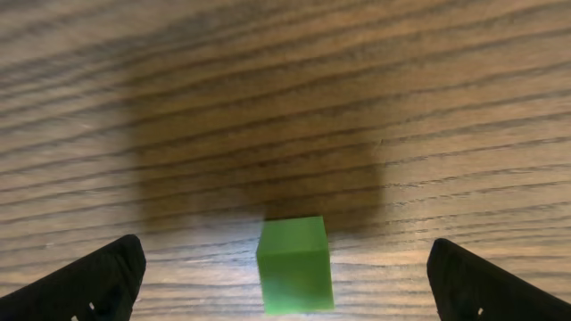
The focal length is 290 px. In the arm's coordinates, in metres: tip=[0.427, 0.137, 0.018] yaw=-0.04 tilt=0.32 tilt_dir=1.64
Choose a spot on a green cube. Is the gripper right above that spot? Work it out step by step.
Green cube: at (296, 266)
Going straight down, the gripper lands at: (285, 242)
Error right in the picture: about 0.003 m
Error up in the picture: about -0.007 m
Picture right, in the arm's axes = (cos(yaw), sin(yaw)) = (cos(-0.04), sin(-0.04)) = (0.999, -0.040)
Picture up, in the arm's axes = (-sin(yaw), cos(yaw)) = (0.040, 0.999)
Move = error right * picture right + error up * picture up = 0.003 * (0.999, -0.040) + (-0.007) * (0.040, 0.999) = (0.003, -0.007) m
New position = tip + move = (0.427, 0.137) + (0.003, -0.007) = (0.430, 0.130) m
Length of the move = sqrt(0.003^2 + (-0.007)^2) = 0.008 m
Lined up (within 0.02 m)? 0.008 < 0.02, so yes
